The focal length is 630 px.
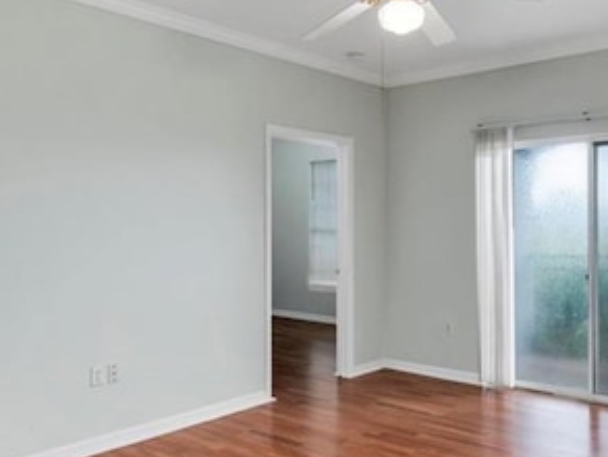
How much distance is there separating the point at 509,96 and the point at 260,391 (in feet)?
10.3

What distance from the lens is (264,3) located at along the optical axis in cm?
400

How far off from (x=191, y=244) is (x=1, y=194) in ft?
4.11

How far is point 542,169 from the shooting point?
4.94 metres

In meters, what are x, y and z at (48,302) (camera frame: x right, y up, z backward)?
(-1.43, -0.42, -3.78)

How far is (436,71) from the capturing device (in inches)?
217

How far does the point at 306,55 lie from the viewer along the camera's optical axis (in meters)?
5.11

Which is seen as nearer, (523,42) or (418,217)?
(523,42)

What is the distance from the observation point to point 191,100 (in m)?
4.46

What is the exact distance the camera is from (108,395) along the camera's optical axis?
404cm

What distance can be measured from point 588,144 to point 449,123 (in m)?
1.28

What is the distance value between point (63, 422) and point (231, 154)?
206 centimetres

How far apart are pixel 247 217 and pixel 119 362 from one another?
1376 mm

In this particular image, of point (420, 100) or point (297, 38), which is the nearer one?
point (297, 38)

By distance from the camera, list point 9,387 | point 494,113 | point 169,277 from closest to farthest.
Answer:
point 9,387 < point 169,277 < point 494,113

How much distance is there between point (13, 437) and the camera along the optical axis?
3.65 metres

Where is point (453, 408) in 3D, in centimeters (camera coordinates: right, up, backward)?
(113, -135, -462)

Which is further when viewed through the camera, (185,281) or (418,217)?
(418,217)

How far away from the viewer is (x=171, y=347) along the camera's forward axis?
14.3ft

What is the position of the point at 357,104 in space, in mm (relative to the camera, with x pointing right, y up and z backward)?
(514, 1135, -5722)

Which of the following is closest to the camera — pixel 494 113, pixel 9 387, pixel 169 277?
pixel 9 387

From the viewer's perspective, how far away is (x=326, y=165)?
8685mm

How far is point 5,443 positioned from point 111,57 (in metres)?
2.31
